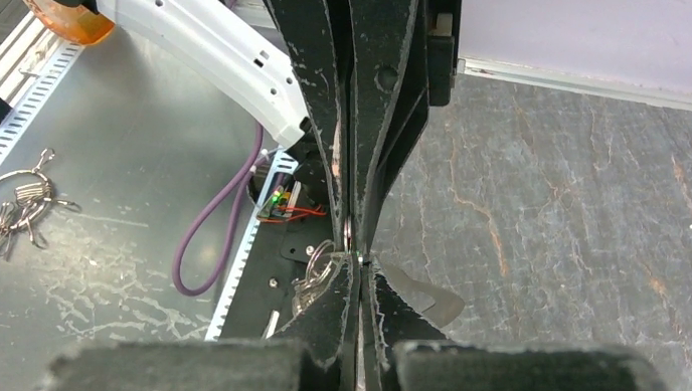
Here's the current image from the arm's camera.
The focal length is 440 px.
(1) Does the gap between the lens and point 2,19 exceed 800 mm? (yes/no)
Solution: yes
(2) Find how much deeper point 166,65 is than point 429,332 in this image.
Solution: 560 mm
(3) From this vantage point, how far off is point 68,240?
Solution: 511 mm
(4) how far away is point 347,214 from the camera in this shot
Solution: 180 mm
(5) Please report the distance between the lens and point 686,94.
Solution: 598 mm
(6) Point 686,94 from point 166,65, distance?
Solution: 744 mm
